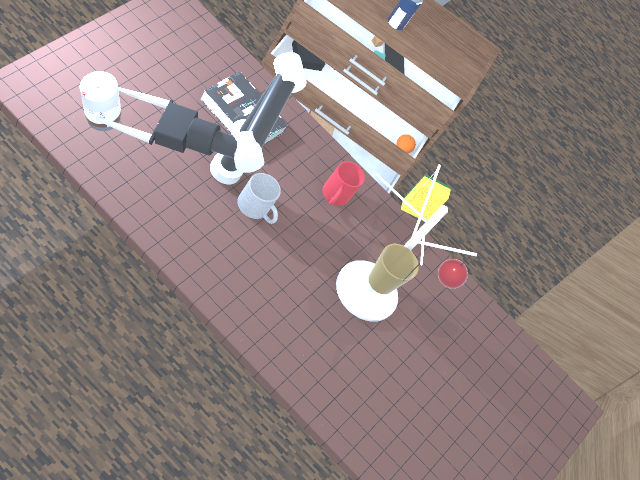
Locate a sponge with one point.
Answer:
(421, 195)

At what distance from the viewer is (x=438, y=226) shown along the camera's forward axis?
409.7cm

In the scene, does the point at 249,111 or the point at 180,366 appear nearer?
the point at 249,111

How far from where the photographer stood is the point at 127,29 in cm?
275.9

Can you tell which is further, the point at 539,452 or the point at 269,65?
the point at 269,65

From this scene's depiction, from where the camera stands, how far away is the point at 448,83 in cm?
363.4

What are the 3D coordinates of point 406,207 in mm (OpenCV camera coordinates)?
(204, -76, 2655)

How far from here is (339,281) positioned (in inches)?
103.05

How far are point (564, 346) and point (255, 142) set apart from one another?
4.544 ft

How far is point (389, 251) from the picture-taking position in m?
2.47

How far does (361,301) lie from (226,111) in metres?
0.56

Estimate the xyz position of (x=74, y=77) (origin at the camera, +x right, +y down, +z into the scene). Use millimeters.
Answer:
(-570, -377, 2620)

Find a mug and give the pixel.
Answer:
(343, 183)

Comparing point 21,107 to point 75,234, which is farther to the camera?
point 75,234

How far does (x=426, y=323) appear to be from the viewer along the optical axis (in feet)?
8.79

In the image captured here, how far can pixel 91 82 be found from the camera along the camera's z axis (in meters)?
2.27

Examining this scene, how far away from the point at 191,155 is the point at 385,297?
0.56 m

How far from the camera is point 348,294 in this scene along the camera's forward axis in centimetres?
260.9

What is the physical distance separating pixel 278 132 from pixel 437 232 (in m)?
1.44
